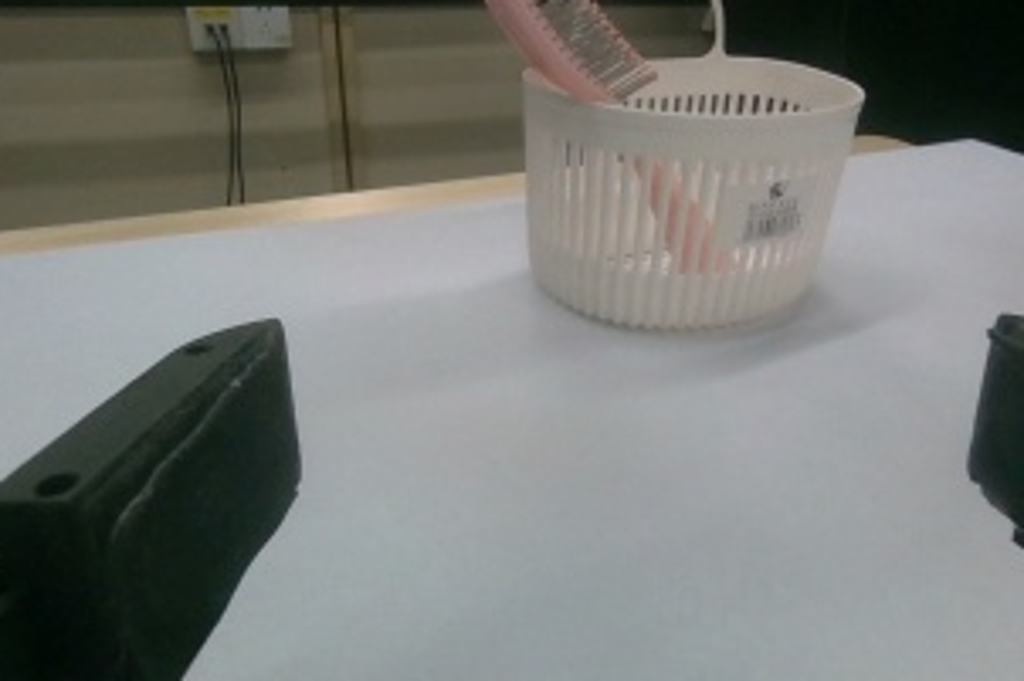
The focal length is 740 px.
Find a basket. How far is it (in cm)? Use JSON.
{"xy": [683, 177], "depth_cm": 29.0}
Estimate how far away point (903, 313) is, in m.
0.360
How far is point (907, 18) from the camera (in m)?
1.455
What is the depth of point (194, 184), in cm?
139.2
